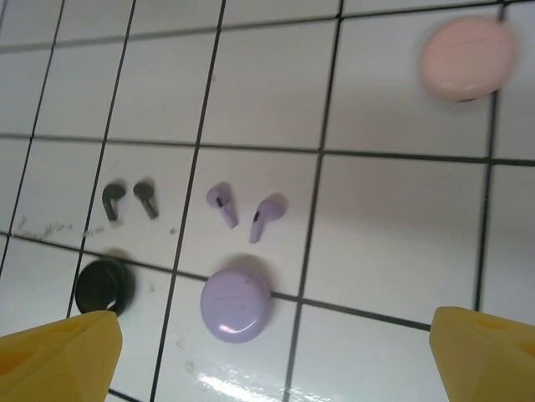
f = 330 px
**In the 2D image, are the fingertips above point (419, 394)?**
yes

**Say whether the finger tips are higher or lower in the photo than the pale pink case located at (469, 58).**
lower

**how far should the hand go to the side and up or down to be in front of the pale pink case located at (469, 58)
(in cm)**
right by 11.1; up by 6.4

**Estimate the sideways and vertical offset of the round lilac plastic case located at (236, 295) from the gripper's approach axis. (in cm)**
left by 2.2; down by 7.5

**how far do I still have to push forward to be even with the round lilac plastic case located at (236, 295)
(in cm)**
9.6

